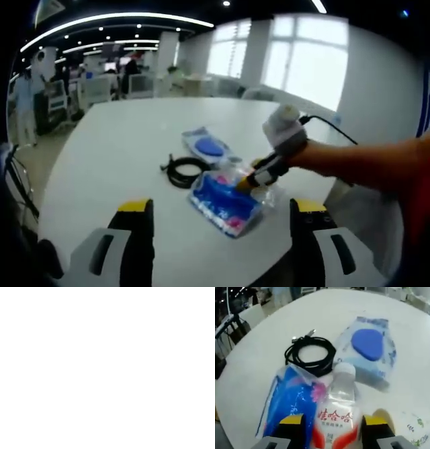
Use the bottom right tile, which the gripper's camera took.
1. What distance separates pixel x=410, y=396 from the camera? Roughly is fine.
~0.12 metres.
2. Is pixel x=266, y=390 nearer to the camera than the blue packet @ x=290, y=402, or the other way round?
The blue packet @ x=290, y=402.
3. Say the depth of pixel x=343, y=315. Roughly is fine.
~0.32 metres.
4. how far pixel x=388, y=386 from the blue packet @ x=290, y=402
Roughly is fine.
~0.16 metres.
